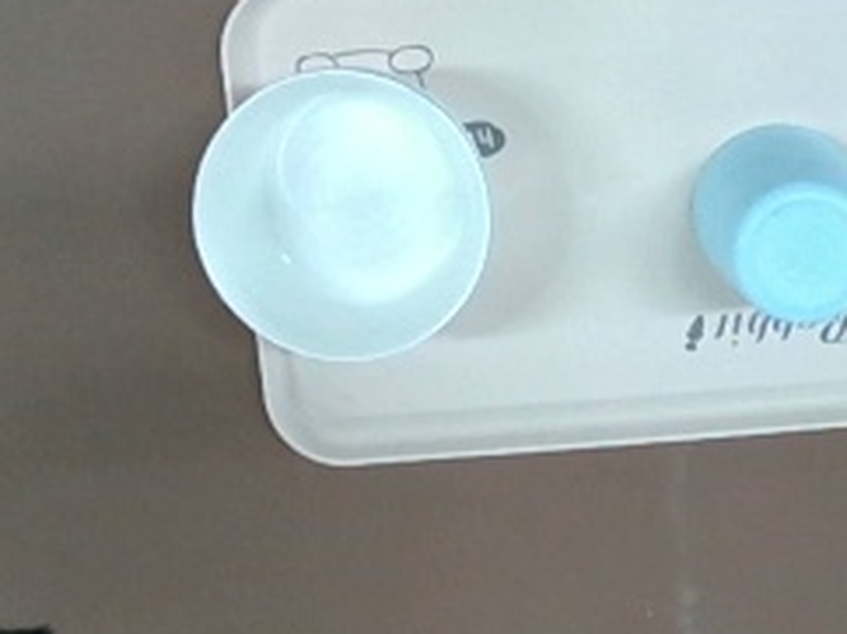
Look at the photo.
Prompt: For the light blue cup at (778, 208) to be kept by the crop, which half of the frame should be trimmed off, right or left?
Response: left

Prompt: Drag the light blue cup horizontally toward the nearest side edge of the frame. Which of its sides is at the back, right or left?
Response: left

